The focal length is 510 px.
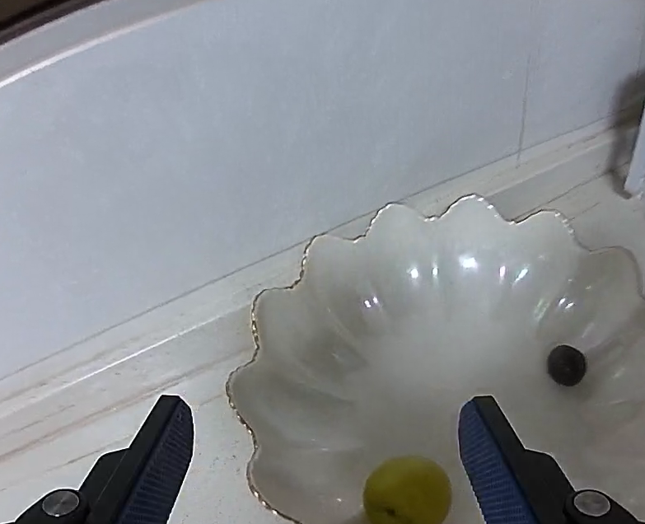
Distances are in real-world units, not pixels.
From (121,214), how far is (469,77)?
0.258m

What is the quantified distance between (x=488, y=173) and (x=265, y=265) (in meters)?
0.207

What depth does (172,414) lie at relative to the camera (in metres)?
0.105

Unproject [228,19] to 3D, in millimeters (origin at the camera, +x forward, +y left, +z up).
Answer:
(244, 50, 129)

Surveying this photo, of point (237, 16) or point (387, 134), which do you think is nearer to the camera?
point (237, 16)

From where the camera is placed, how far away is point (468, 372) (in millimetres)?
337

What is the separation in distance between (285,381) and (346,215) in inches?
5.18

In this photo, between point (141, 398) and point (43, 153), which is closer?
point (43, 153)

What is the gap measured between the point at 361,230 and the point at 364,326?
0.073 meters

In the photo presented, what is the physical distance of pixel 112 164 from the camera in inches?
10.34

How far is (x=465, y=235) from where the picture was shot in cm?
36.7

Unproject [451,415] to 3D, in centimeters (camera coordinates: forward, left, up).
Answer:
(31.4, -8.5, -10.1)

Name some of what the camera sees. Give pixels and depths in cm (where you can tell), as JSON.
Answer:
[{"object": "white scalloped glass bowl", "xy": [413, 306]}, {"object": "small dark fruit", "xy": [564, 367], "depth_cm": 30.3}, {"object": "yellow-green round fruit", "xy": [407, 496], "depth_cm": 23.7}]

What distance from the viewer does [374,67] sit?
0.305m

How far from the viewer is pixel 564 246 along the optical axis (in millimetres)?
340

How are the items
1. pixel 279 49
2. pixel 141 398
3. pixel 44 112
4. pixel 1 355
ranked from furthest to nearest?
pixel 141 398
pixel 1 355
pixel 279 49
pixel 44 112

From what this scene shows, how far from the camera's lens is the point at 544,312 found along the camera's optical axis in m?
0.344

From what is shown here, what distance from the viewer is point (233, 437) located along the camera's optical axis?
1.081 feet
